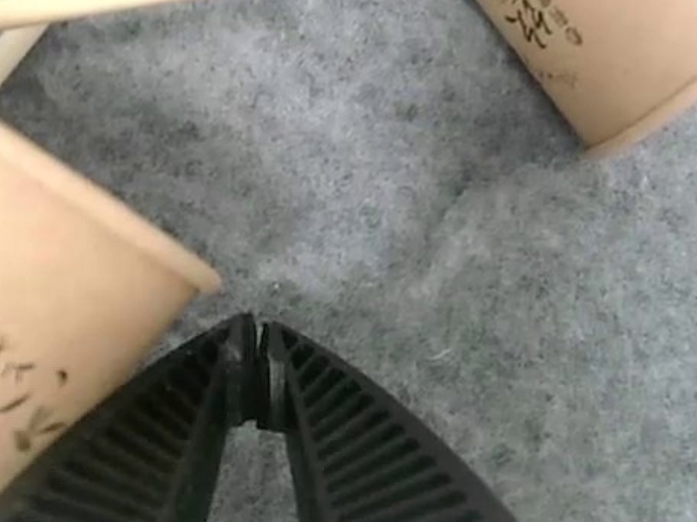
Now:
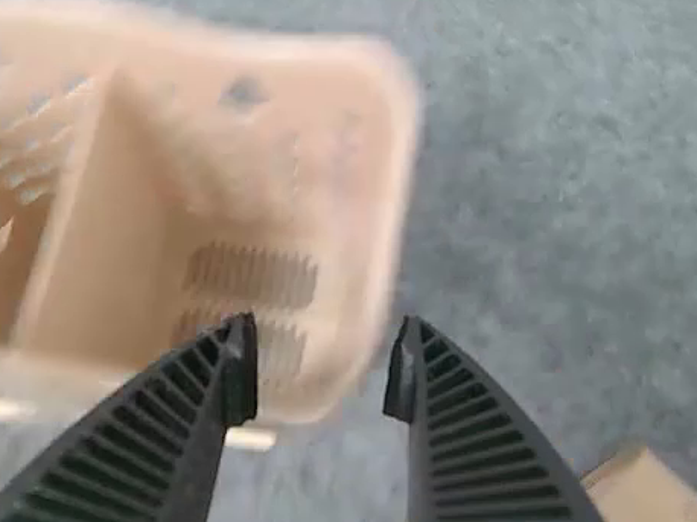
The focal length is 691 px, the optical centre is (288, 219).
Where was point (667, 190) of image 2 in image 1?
out of view
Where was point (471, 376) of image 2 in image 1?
on the gripper
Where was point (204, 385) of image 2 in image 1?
on the gripper
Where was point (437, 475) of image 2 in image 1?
on the gripper
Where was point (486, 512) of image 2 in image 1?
on the gripper
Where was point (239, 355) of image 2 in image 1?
on the gripper
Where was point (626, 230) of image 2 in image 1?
out of view
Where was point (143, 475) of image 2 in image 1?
on the gripper
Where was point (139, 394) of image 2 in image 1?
on the gripper
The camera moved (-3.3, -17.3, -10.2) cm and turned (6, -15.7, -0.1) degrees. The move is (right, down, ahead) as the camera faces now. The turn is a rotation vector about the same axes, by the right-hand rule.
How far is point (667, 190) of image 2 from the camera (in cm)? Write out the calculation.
Match in image 1: out of view, so can't triangulate
Estimated depth ≈ 29.7 cm
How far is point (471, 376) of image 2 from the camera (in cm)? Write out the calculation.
Match in image 1: it moves with the camera, so can't triangulate
Estimated depth ≈ 11.2 cm
